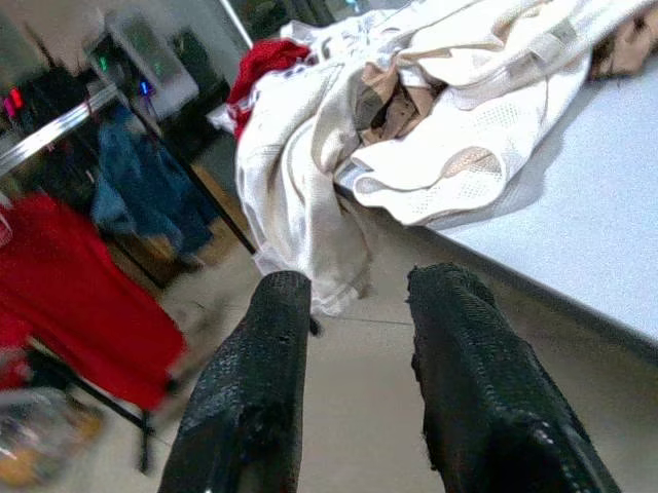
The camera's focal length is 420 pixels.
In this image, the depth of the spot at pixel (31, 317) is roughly 107 centimeters.
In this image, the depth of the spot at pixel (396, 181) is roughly 32 centimeters.
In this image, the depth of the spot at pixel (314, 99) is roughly 48 centimeters.
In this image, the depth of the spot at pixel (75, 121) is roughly 110 centimeters.
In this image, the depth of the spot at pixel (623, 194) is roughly 22 centimeters.
